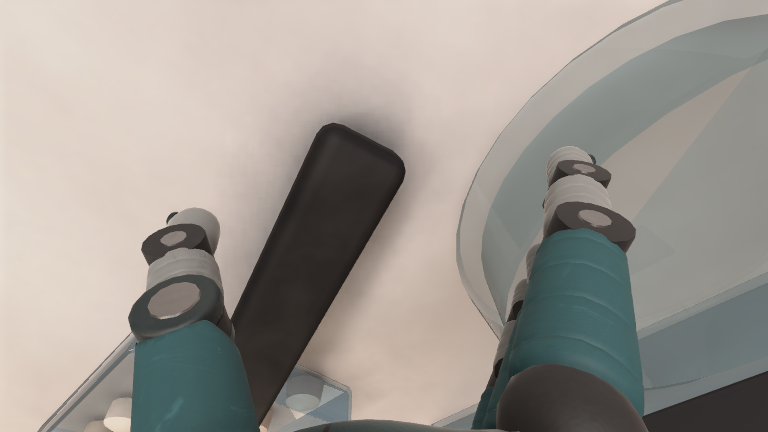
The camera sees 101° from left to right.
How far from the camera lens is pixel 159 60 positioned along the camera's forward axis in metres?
0.150

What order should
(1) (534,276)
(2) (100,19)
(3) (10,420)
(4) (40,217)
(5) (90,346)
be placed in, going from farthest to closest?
(3) (10,420) > (5) (90,346) > (4) (40,217) > (2) (100,19) > (1) (534,276)

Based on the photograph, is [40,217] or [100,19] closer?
[100,19]

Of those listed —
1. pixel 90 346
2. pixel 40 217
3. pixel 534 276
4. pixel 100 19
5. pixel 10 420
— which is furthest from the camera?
pixel 10 420

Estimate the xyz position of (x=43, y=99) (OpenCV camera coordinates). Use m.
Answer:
(-0.167, -0.057, 0.156)

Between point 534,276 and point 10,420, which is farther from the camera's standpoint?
point 10,420

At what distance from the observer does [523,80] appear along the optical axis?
16.5 centimetres

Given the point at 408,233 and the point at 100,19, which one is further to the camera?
the point at 408,233

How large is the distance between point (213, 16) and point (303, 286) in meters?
0.137

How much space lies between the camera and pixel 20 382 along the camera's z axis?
0.286 meters

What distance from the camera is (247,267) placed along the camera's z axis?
0.226m

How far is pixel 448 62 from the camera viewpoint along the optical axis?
15.8 cm

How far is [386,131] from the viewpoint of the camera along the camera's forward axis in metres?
0.176

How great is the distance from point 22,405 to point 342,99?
43.3 centimetres

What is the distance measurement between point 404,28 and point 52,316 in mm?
322

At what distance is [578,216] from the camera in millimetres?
78

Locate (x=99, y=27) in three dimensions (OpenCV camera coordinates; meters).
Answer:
(-0.126, -0.084, 0.141)

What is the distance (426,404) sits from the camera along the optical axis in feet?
1.173

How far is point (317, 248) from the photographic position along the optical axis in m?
0.169

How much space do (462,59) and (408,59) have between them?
0.089 feet

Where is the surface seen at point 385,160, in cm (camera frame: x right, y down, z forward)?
(0.1, -2.7, 15.7)

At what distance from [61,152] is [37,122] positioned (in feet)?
0.054

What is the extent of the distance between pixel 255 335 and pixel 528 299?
0.558ft
